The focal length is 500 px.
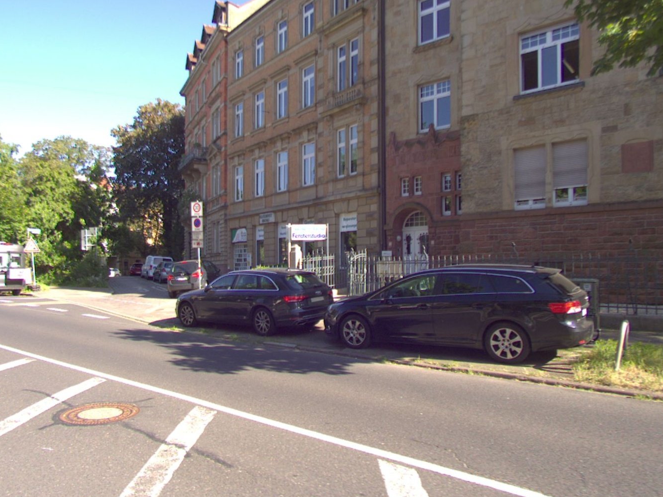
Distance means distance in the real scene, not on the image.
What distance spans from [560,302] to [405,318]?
93.2 inches

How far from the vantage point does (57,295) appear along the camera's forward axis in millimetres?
23496

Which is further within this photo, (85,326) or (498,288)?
(85,326)

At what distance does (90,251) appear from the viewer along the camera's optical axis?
34505 mm

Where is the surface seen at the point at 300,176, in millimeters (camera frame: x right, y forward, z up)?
(-1653, 25892, 3632)

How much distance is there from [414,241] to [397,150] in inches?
145

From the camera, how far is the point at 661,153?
14150 mm

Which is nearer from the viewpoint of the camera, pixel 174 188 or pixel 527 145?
pixel 527 145

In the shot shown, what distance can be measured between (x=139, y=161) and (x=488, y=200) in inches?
1656

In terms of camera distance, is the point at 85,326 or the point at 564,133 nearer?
the point at 85,326

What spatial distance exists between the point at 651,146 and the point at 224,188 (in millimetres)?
23407

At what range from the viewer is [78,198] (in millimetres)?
42231

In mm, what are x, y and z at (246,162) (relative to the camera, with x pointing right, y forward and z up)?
(-5180, 29908, 5084)

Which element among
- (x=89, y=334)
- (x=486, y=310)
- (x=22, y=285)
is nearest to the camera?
(x=486, y=310)

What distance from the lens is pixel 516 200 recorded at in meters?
16.4

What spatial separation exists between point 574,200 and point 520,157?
2.07 meters

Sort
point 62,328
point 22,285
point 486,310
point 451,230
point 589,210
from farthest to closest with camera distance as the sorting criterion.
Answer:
point 22,285 > point 451,230 > point 589,210 > point 62,328 > point 486,310

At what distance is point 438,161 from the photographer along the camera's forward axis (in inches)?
778

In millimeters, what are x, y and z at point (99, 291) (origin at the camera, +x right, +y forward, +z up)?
(-12363, 25456, -2220)

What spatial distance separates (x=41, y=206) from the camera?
3659 centimetres

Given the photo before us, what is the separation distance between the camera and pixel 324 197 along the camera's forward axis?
23.7 meters

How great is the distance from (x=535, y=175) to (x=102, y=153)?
223ft

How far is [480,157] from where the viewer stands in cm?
1698
